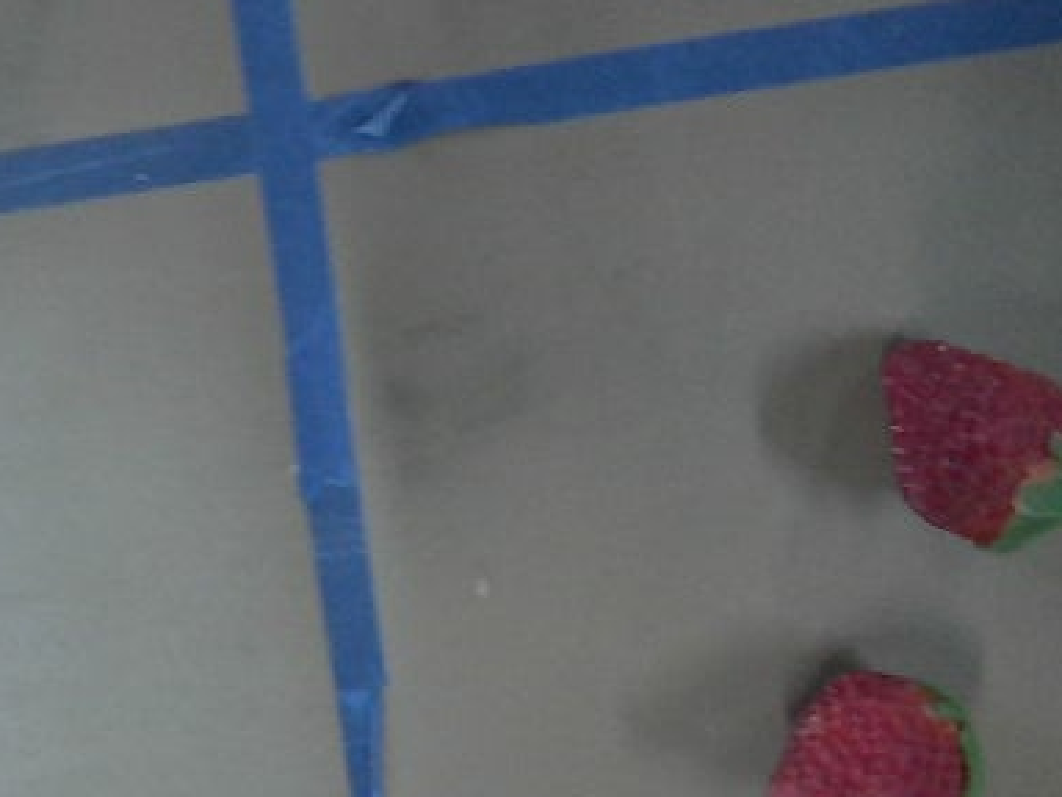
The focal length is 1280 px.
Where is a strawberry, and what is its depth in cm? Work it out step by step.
Location: (997, 449)
Edge pixels: (953, 533), (1009, 365)
Span in the image = sqrt((1009 - 953)**2 + (533 - 365)**2) = 177 px
Physical span ~ 3.0 cm
Distance = focal length * physical span / span in the image = 1280 * 3.0 / 177 = 21.7 cm
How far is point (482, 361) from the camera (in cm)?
22.8
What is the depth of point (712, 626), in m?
0.243
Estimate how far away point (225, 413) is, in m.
0.226
